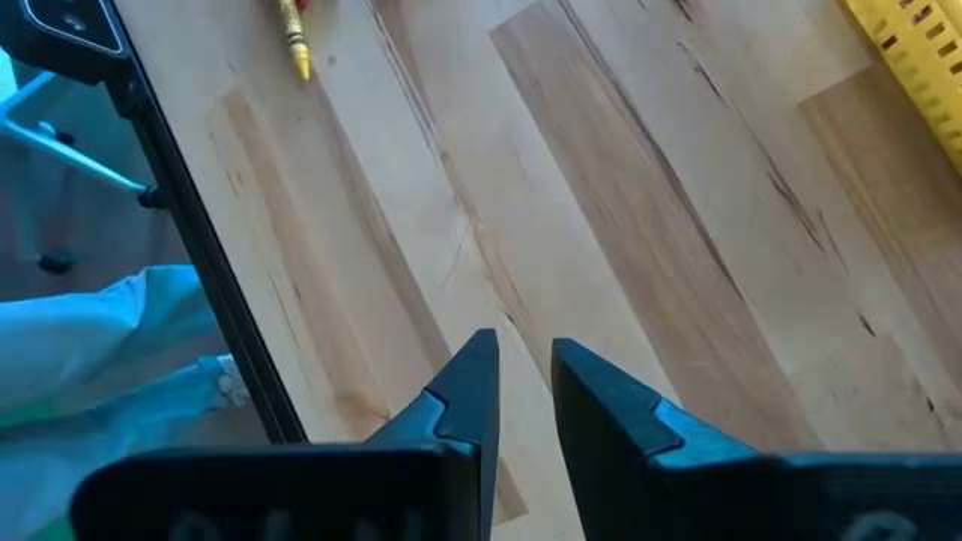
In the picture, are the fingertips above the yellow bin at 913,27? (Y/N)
N.

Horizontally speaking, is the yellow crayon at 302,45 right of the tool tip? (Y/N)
N.

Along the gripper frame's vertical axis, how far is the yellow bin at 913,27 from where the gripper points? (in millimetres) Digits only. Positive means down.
-76

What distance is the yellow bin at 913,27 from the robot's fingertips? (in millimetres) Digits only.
182

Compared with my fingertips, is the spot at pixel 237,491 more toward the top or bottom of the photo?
Bottom.

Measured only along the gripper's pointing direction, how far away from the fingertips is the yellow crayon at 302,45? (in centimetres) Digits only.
18.2

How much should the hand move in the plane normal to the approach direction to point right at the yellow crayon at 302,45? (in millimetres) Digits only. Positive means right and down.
-109, -77

